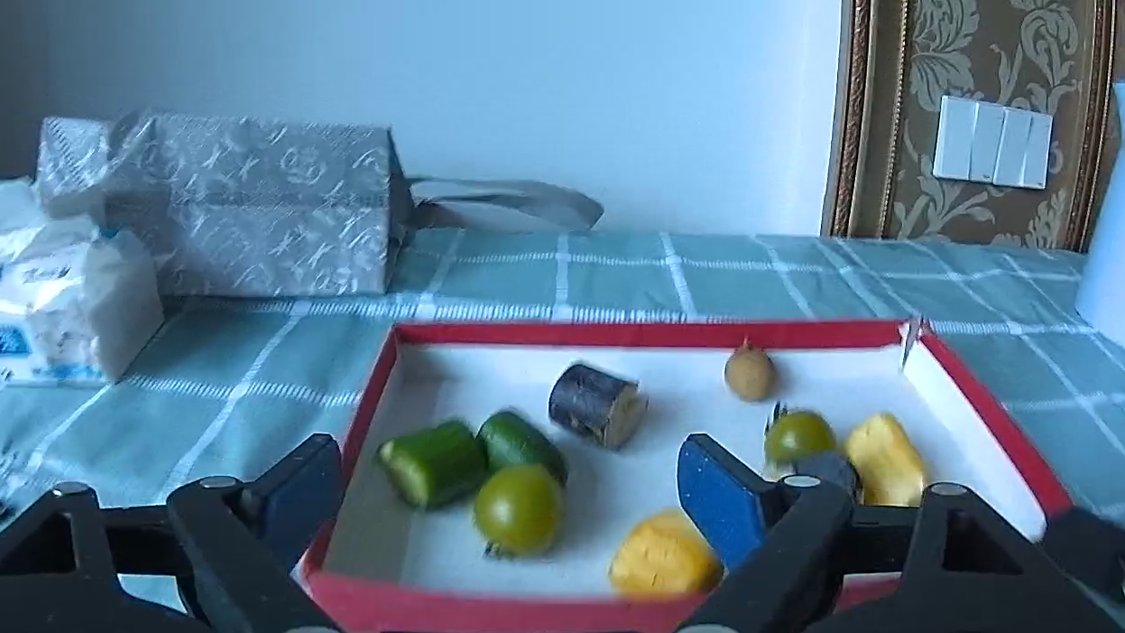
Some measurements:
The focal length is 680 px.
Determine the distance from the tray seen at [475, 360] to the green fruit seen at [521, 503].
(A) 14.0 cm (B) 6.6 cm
(A)
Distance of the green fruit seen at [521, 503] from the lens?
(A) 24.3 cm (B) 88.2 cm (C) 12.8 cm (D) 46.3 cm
(A)
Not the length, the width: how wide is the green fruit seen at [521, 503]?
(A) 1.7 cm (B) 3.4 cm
(B)
